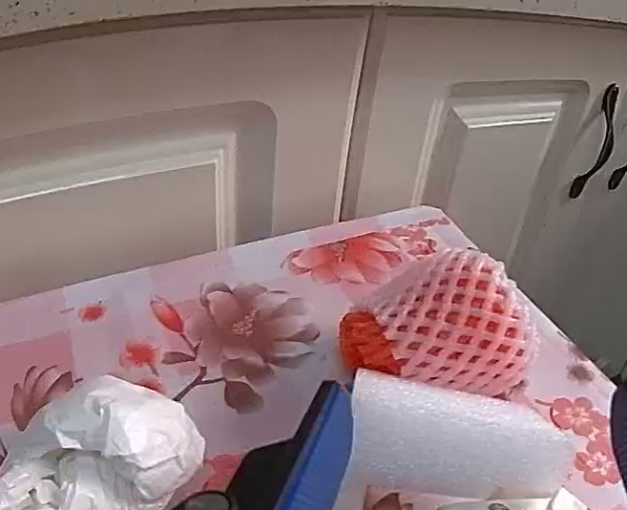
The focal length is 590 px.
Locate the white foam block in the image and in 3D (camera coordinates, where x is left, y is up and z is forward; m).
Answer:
(454, 446), at (-0.050, -0.071, 0.206)

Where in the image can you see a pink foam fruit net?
(454,319)

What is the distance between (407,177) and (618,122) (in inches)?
9.65

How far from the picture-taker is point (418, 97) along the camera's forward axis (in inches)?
16.11

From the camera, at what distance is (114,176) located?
35.3cm

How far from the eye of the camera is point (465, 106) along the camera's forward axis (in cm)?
43.2

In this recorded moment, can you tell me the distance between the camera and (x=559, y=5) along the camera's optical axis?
1.190ft

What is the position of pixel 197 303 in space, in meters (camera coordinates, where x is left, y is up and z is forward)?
(0.071, -0.028, 0.351)

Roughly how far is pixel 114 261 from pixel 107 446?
0.661 feet

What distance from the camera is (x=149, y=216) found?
37.8 cm

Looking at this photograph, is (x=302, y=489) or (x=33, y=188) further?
(x=33, y=188)

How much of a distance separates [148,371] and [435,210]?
0.250 m

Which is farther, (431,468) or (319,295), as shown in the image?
(319,295)

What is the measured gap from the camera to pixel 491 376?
10.08 inches

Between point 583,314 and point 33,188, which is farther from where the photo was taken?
point 583,314

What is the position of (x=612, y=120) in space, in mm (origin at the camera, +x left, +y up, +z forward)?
(-287, 135, 513)

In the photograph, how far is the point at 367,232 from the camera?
41.9cm

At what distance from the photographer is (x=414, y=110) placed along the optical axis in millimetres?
415

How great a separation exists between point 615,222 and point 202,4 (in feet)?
1.802
